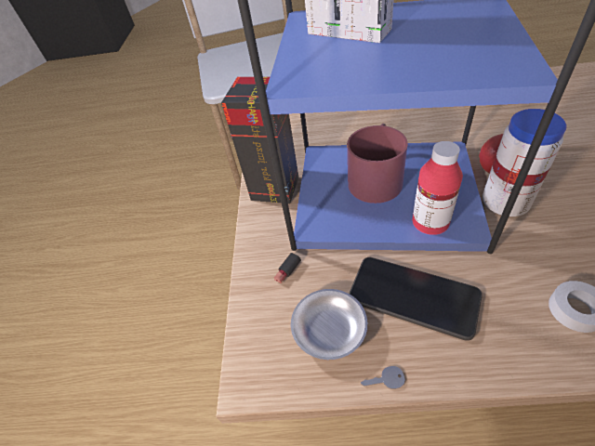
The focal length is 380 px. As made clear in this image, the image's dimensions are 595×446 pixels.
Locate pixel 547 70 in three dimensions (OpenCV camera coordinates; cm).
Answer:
(23.6, -14.5, 36.2)

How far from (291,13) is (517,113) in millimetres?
328

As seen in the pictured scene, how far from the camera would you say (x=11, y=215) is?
1796 mm

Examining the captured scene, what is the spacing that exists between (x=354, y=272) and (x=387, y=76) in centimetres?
26.2

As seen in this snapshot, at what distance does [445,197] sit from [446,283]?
0.112 m

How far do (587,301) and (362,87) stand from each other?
37.4cm

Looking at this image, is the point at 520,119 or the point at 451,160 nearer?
the point at 451,160

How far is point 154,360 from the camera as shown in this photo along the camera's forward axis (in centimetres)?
123.3

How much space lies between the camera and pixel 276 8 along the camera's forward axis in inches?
62.41

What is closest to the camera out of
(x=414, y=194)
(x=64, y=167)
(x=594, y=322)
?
(x=594, y=322)

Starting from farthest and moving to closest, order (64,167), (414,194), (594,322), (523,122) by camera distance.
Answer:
(64,167), (414,194), (523,122), (594,322)

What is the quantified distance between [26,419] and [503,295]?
4.492ft

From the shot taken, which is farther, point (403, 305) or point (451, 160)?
point (403, 305)

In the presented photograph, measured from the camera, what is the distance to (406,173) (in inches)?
24.68

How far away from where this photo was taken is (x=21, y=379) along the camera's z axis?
4.086 feet

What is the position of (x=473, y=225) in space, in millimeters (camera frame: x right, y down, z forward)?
(249, 3, 541)

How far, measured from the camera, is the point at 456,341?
0.454 metres

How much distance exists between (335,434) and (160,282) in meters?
0.816

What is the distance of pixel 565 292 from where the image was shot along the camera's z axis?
0.458 metres

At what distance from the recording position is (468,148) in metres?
0.675

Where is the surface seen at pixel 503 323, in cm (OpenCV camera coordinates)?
(24.8, 12.1, 46.1)

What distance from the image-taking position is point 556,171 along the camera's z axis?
0.614 metres
